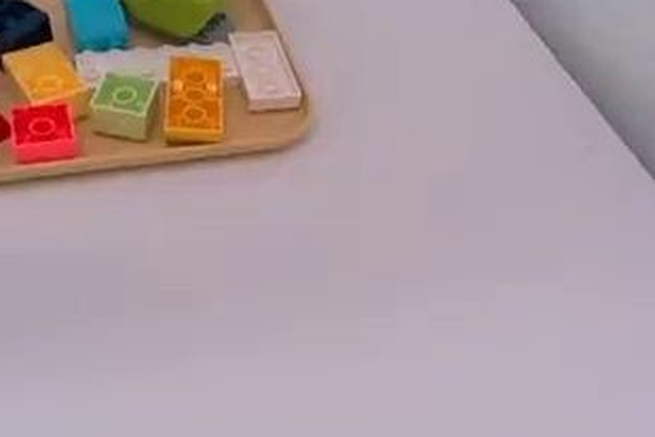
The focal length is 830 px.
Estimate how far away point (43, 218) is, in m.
0.43
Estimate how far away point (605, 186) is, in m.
0.49
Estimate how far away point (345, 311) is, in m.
0.41
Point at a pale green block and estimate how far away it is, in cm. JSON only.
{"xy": [125, 98], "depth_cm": 46.7}
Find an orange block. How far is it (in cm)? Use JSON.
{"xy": [197, 85], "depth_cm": 48.0}
